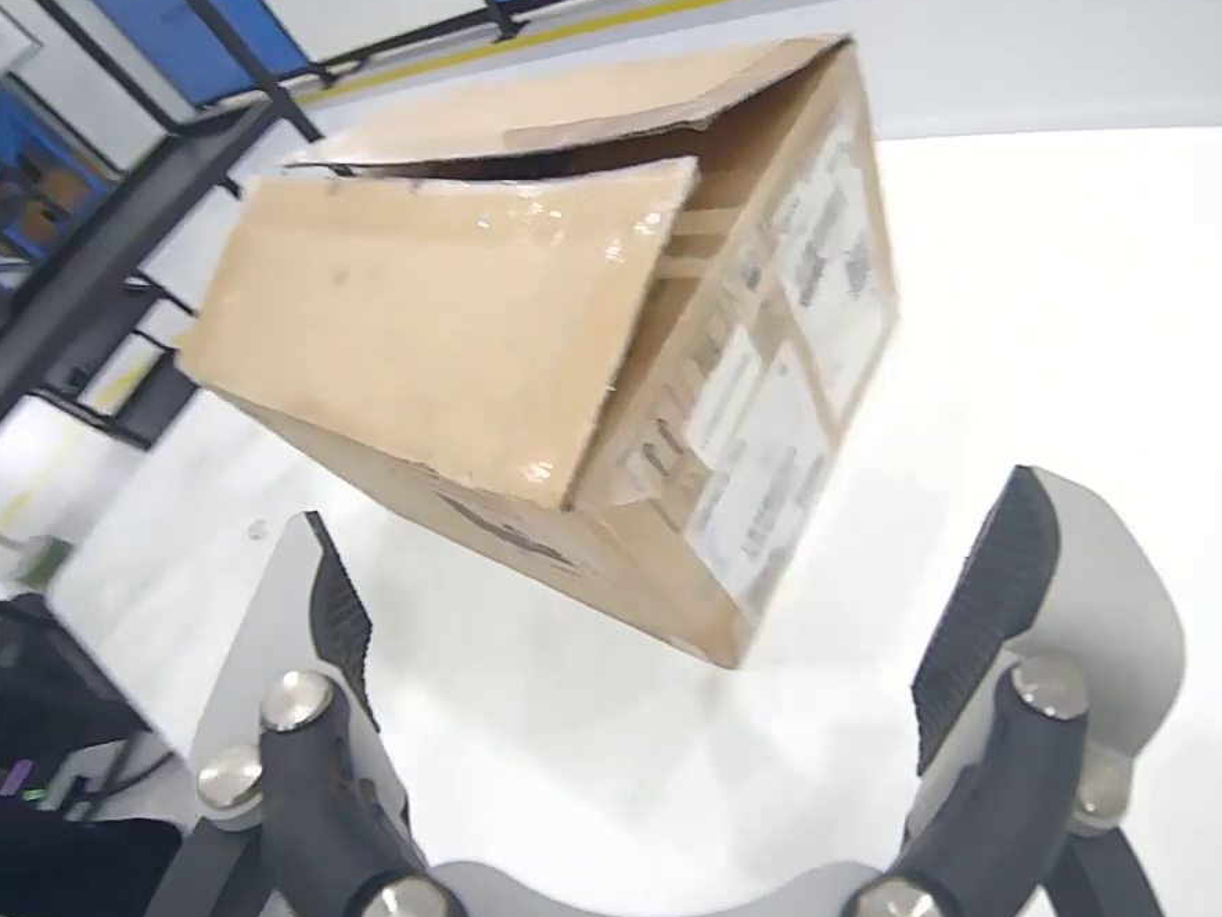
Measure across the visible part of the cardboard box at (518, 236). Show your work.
Real span: about 32.7 cm
Endpoints: (317, 147), (862, 388)
Span in pixels = sqrt((862 - 317)^2 + (388 - 147)^2) = 596 px
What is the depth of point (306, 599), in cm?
9.3
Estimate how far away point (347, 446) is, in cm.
28.6
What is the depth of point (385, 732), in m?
0.385
